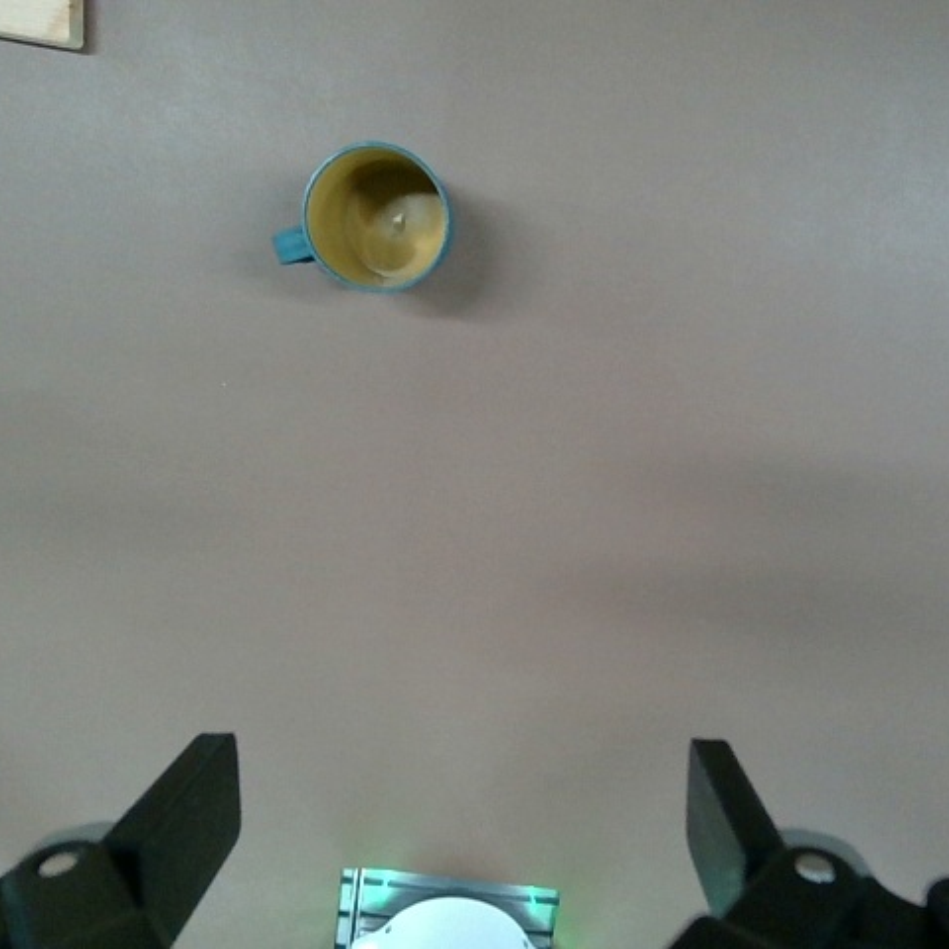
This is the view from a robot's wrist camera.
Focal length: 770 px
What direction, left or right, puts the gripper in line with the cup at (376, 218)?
Left!
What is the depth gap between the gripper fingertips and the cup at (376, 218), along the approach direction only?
About 15.2 inches along the axis.
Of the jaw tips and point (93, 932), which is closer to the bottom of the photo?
Point (93, 932) is closer to the bottom edge than the jaw tips.
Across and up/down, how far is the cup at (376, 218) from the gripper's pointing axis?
Go 3.3 inches left and 7.7 inches up.
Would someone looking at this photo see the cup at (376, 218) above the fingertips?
Yes.
